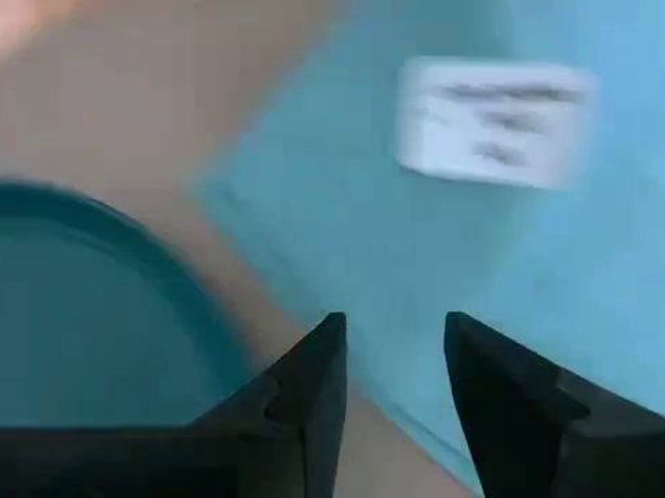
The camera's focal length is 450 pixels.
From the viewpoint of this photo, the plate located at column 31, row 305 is 16.7 centimetres away.
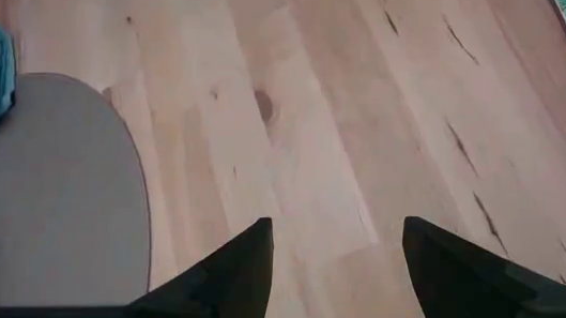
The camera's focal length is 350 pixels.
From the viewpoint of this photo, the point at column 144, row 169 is 26.6 centimetres away.
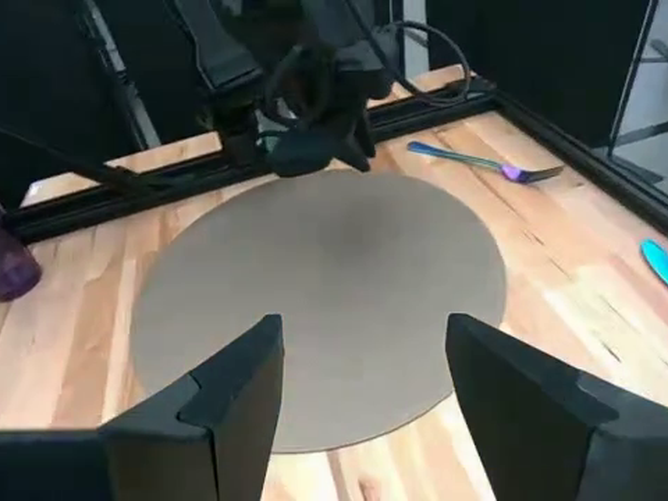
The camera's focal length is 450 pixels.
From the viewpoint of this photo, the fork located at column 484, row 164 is 56.6 centimetres away.
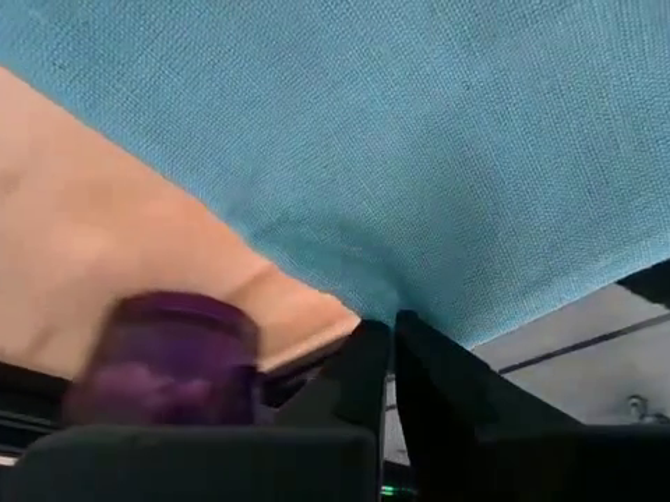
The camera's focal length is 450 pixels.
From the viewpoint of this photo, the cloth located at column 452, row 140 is 10.6 centimetres away.
